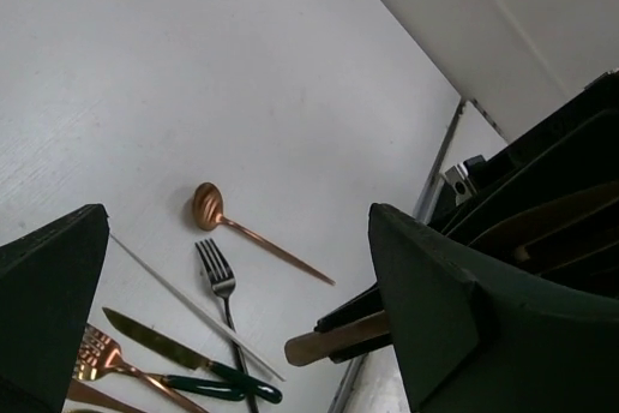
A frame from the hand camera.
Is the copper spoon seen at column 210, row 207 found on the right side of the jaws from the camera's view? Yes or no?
No
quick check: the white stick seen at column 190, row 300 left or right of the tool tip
For alignment with the white stick seen at column 190, row 300, the direction of travel is left.
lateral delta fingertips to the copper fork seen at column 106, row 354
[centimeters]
The sideways correction needed to align the end effector with the copper fork seen at column 106, row 354 is 12.1 cm to the left.
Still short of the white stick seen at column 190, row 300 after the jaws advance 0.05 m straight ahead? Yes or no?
Yes
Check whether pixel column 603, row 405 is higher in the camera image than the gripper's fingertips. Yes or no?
No.
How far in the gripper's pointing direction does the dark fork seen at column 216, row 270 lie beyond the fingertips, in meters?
The forward offset of the dark fork seen at column 216, row 270 from the gripper's fingertips along the gripper's axis is 0.131 m.
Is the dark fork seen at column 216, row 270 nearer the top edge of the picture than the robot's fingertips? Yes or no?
No.
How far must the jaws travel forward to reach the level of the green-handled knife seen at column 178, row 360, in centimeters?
The gripper's remaining advance to be level with the green-handled knife seen at column 178, row 360 is 4.9 cm.
